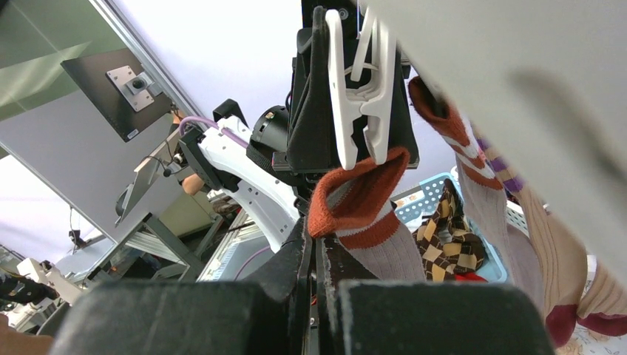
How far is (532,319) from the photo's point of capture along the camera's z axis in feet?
0.105

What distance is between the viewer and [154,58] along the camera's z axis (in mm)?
841

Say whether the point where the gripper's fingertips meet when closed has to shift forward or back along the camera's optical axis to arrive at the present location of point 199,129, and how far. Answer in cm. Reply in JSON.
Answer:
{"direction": "forward", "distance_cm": 28.1}

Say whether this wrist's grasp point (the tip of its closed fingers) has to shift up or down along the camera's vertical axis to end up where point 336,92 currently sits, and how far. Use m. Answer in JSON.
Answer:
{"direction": "up", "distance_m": 0.048}

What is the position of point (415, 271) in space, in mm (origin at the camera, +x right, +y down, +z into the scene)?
(49, 45, 159)

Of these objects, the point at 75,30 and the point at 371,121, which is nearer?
the point at 371,121

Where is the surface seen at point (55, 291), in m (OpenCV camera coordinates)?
(-0.685, 0.290, 0.831)

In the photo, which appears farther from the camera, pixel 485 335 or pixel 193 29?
pixel 193 29

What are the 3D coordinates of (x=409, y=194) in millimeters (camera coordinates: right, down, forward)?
(200, 28, 689)

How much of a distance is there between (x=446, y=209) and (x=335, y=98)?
568 mm

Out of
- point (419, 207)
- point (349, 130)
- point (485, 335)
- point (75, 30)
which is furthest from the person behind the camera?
point (75, 30)

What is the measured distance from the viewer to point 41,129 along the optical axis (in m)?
2.016

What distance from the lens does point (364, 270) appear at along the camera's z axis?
0.283ft

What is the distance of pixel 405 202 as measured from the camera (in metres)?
0.697

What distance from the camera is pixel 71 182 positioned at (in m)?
2.054

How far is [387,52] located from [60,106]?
271.5 cm

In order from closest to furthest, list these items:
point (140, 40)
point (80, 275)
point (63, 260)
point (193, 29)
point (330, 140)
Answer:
point (330, 140) < point (193, 29) < point (140, 40) < point (80, 275) < point (63, 260)

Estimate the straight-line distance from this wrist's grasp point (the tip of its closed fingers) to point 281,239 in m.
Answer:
0.436

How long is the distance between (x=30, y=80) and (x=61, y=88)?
29.7 cm

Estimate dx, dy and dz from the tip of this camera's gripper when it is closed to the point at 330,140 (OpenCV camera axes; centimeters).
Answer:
(0.8, -3.8, 0.2)

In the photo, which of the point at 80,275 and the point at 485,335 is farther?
the point at 80,275

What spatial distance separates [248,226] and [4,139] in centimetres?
177.8

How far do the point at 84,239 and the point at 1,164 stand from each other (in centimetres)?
83.0

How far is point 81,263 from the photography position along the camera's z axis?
2456 mm

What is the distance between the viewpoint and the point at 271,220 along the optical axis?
21.65 inches

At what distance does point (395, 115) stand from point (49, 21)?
3.549 metres

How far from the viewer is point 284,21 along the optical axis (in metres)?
0.683
